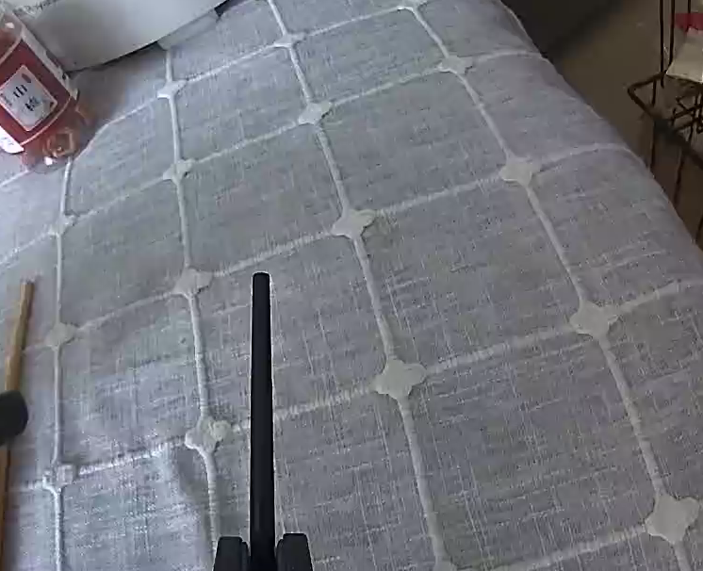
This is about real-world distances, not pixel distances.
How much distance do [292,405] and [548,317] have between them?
0.094m

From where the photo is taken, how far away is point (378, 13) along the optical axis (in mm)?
304

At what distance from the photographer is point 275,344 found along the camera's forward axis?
214 millimetres

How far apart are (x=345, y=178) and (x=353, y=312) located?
6.5cm

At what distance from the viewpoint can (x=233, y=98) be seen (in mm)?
296

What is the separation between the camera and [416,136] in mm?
248

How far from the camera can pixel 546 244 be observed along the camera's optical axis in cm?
20.7

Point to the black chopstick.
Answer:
(258, 421)

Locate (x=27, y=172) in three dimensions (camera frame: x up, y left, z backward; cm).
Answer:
(8.0, 19.9, -32.4)

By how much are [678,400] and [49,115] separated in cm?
32.7

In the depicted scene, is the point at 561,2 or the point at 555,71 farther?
the point at 561,2

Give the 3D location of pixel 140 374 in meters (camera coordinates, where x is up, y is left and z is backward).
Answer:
(-0.035, 0.085, -0.223)

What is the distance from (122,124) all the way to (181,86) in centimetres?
4.1

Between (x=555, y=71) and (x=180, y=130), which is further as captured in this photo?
(x=180, y=130)

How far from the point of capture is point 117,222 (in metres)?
0.273

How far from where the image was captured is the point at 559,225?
0.209 meters

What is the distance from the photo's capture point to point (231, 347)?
219 millimetres

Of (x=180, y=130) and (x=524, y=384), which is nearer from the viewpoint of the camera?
(x=524, y=384)
